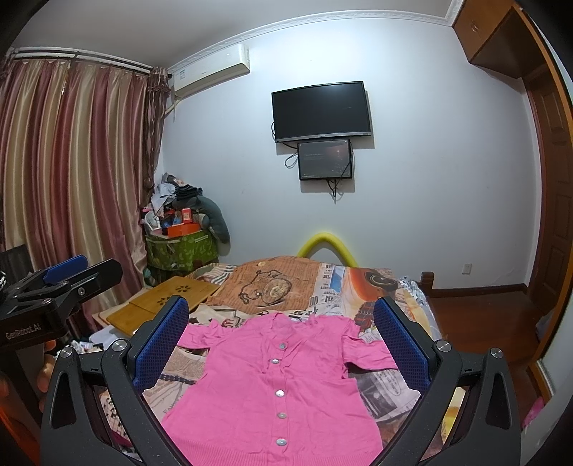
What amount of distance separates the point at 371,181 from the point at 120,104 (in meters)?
2.361

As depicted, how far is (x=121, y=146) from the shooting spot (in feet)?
5.017

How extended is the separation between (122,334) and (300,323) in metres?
0.736

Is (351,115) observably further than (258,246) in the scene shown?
No

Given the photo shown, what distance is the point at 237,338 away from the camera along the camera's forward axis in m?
0.525

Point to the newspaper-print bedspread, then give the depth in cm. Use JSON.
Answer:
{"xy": [279, 283], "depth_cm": 90.4}

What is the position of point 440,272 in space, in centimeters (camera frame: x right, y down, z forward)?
(129.8, 27.8, 143.7)

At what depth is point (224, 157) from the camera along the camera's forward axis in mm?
1840

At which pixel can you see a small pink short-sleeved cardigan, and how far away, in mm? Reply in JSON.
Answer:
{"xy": [275, 380], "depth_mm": 353}

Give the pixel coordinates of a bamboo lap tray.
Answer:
(163, 298)

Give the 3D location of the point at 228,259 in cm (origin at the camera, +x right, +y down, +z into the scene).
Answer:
(-49.4, 20.7, 207.4)

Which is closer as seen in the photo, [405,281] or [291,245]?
[405,281]

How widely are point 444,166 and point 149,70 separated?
2975 mm

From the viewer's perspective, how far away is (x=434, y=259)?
4.711 feet

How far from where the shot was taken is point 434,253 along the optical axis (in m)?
1.428

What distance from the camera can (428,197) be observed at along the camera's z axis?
1357 mm

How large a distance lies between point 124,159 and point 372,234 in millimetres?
2255

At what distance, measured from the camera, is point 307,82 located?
144.0cm

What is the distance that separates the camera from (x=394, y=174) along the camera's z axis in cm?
141.4

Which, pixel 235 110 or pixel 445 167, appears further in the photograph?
pixel 235 110
